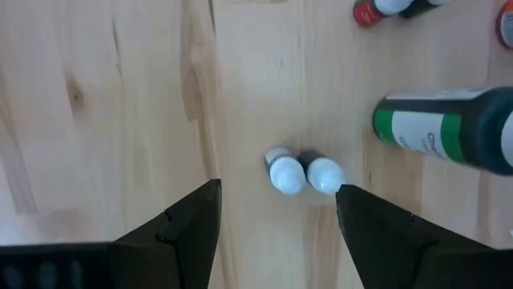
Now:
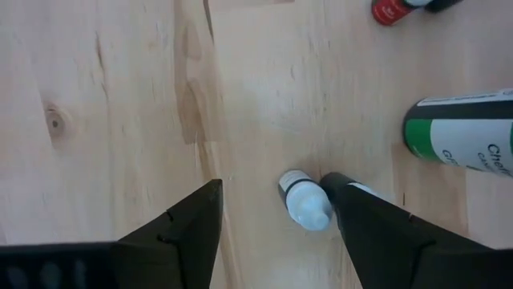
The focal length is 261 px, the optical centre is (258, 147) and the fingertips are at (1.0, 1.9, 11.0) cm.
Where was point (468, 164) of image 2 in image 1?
[416, 148]
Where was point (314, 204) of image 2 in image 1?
[291, 174]
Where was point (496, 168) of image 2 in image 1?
[433, 152]
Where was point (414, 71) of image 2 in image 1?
[386, 67]
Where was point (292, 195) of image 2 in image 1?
[275, 167]
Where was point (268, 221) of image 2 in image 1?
[254, 188]
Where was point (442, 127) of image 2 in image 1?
[400, 117]
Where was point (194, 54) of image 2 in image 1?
[198, 41]
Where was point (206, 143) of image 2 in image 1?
[205, 120]
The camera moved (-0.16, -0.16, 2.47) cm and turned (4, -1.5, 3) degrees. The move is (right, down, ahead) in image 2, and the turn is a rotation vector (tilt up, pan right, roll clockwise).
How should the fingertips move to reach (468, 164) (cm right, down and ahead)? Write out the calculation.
Match in image 1: (416, 148)
Lens distortion: small
Corrected for the turn = (416, 148) rotated by (-4, 1.5, -3) degrees = (426, 158)
Parallax in x = 426 − 468 = -42 px
Pixels from centre = 426 − 258 = 168 px
Depth = (focal length × move right − pixels from centre × move ahead) / parallax = (261 × (-0.16) − 168 × 2.47) / (-42) = (-41.76 − 414.96) / (-42) = -456.72 / (-42) = 10.9 cm
Right of the camera = (x − centre x) × depth / focal length = (468 − 258) × 10.9 / 261 = 8.8 cm
Down from the camera = (y − centre y) × depth / focal length = (164 − 147) × 10.9 / 261 = 0.7 cm
Offset = (right, down, depth) − fingertips = (8.8, 0.7, 10.9) − (1.0, 1.9, 11.0) = (7.8, -1.2, -0.1) cm
Between the fingers? no
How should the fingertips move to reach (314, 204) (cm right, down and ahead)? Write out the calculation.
Match in image 1: (291, 174)
Lens distortion: small
Corrected for the turn = (291, 174) rotated by (-4, 1.5, -3) degrees = (300, 191)
Parallax in x = 300 − 314 = -14 px
Pixels from centre = 300 − 258 = 42 px
Depth = (focal length × move right − pixels from centre × move ahead) / parallax = (261 × (-0.16) − 42 × 2.47) / (-14) = (-41.76 − 103.74) / (-14) = -145.5 / (-14) = 10.4 cm
Right of the camera = (x − centre x) × depth / focal length = (314 − 258) × 10.4 / 261 = 2.2 cm
Down from the camera = (y − centre y) × depth / focal length = (204 − 147) × 10.4 / 261 = 2.3 cm
Offset = (right, down, depth) − fingertips = (2.2, 2.3, 10.4) − (1.0, 1.9, 11.0) = (1.2, 0.4, -0.6) cm
Between the fingers? yes
